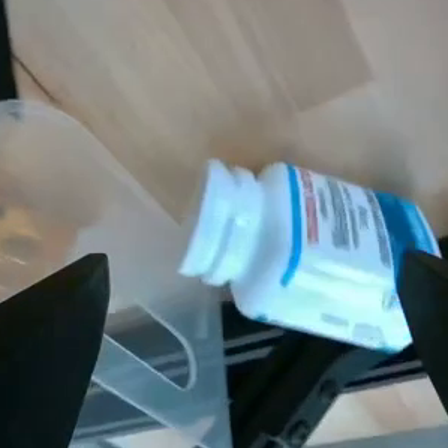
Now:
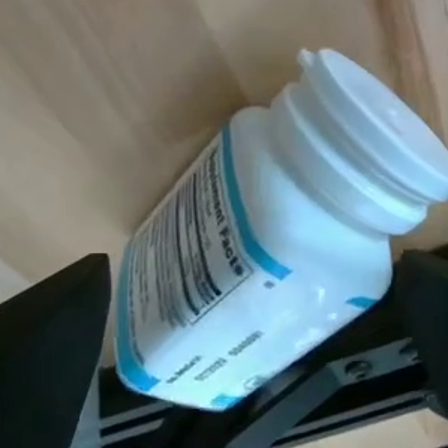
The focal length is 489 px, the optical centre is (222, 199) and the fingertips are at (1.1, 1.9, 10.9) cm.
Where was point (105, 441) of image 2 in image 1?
[229, 362]
